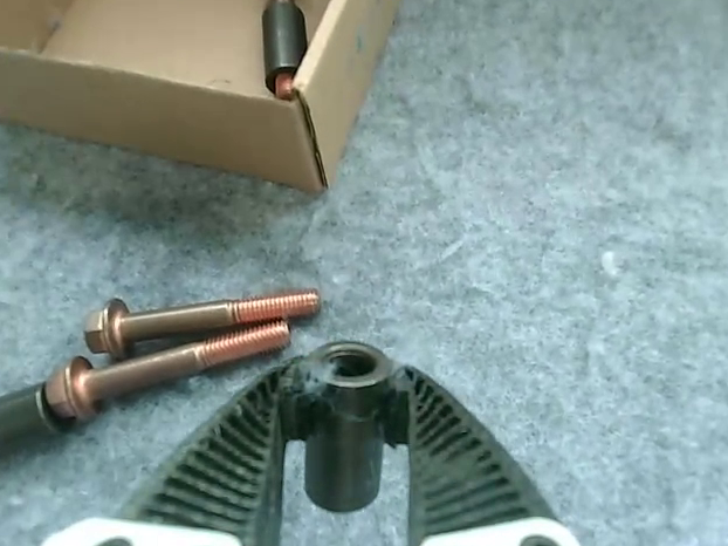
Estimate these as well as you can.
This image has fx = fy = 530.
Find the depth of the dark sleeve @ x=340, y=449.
The distance between the lens and the dark sleeve @ x=340, y=449 is 11.0 centimetres.
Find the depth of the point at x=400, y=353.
The distance between the lens and the point at x=400, y=353 is 17.3 centimetres.
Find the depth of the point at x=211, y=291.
The distance between the lens and the point at x=211, y=291 is 18.8 centimetres.
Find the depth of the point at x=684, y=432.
The distance between the lens and the point at x=684, y=432 is 15.7 centimetres.
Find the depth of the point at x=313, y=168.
The distance between the lens and the point at x=313, y=168 is 18.4 centimetres.
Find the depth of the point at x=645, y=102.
The distance between the lens and the point at x=645, y=102 is 20.4 centimetres.
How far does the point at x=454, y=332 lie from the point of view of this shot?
The depth at the point at x=454, y=332 is 17.5 centimetres.
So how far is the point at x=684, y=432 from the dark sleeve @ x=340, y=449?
The vector from the point at x=684, y=432 to the dark sleeve @ x=340, y=449 has a length of 11.2 centimetres.
